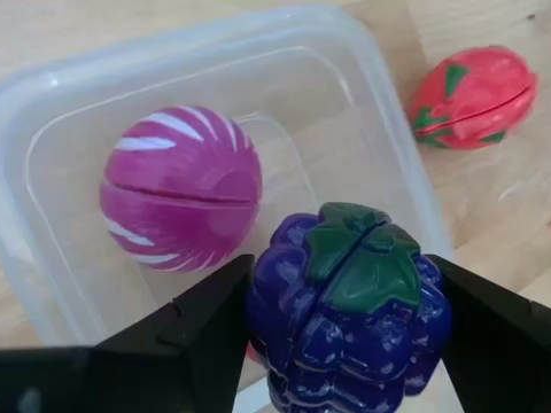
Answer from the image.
1. How far is the tupperware at pixel column 31, row 127 from me, looking through this camera?
A: 21 cm
B: 14 cm
C: 7 cm
D: 10 cm
B: 14 cm
2. Estimate how far the magenta ball at pixel column 180, row 189 lies from pixel column 340, row 378 in the physical scene.
A: 28 cm
B: 3 cm
C: 14 cm
D: 7 cm
D: 7 cm
3. Depth of the magenta ball at pixel column 180, row 189 from the viewer?
A: 11 cm
B: 6 cm
A: 11 cm
4. Out of pixel column 21, row 236 and pixel column 340, row 378, which is closer in?
A: pixel column 21, row 236
B: pixel column 340, row 378
B: pixel column 340, row 378
